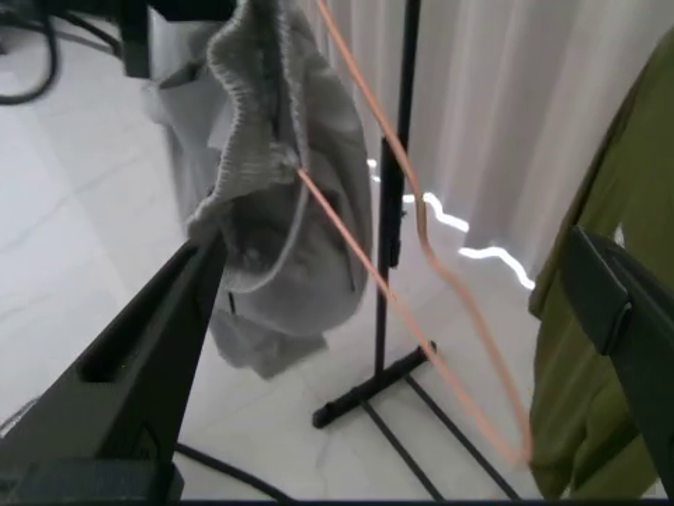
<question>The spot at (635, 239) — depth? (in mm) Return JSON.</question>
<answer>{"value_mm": 452}</answer>
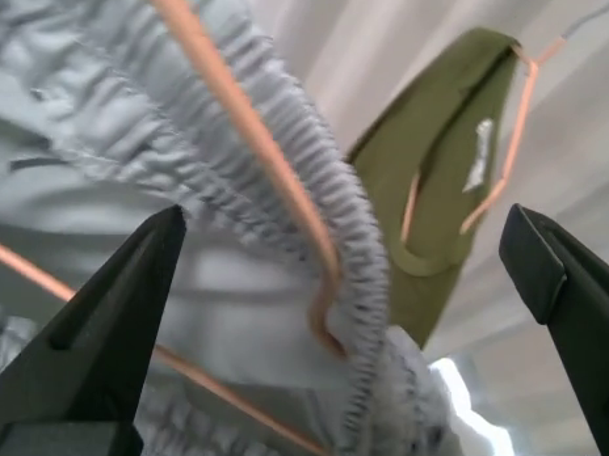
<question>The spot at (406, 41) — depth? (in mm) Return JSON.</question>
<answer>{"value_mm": 1029}</answer>
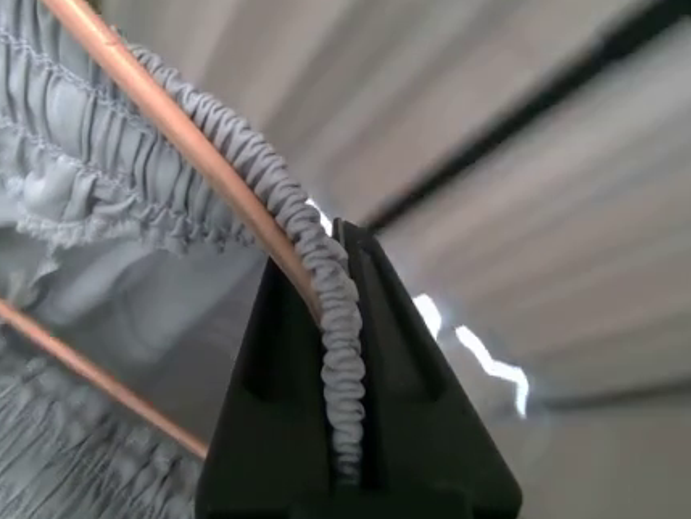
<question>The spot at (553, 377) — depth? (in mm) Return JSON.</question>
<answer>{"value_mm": 1517}</answer>
